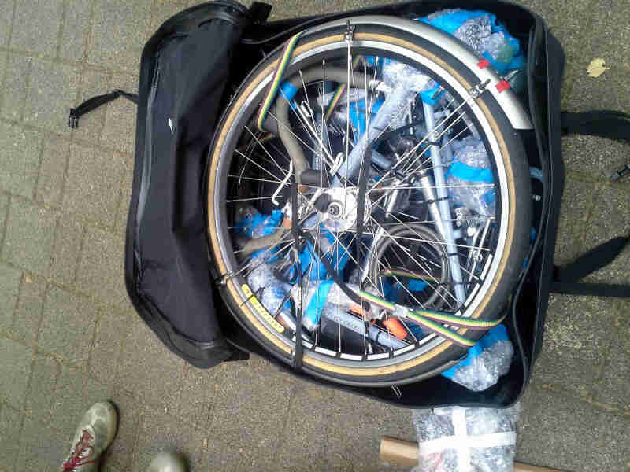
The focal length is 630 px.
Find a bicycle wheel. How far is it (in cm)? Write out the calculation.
Pixel: (371, 207)
Endpoints: (365, 383), (368, 24)
Size in the image = sqrt((368 - 365)^2 + (383 - 24)^2) = 359 px
Physical size ≈ 67.7 cm
Distance = focal length * physical size / size in the image = 630 * 67.7 / 359 = 118.8 cm
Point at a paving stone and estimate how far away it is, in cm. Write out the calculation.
Pixel: (575, 342)
Endpoints: (562, 389), (588, 296)
Size in the image = sqrt((588 - 562)^2 + (389 - 296)^2) = 97 px
Physical size ≈ 19.7 cm
Distance = focal length * physical size / size in the image = 630 * 19.7 / 97 = 127.9 cm
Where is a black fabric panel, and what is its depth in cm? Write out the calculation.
Pixel: (179, 180)
Endpoints: (172, 350), (188, 10)
Size in the image = sqrt((188 - 172)^2 + (350 - 10)^2) = 340 px
Physical size ≈ 66.7 cm
Distance = focal length * physical size / size in the image = 630 * 66.7 / 340 = 123.6 cm
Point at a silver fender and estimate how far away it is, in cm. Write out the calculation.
Pixel: (453, 49)
Endpoints: (336, 20), (530, 120)
Size in the image = sqrt((530 - 336)^2 + (120 - 20)^2) = 218 px
Physical size ≈ 36.6 cm
Distance = focal length * physical size / size in the image = 630 * 36.6 / 218 = 105.8 cm
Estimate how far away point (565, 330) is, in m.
1.289
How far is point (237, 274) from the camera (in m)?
1.265
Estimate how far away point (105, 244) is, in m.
1.651
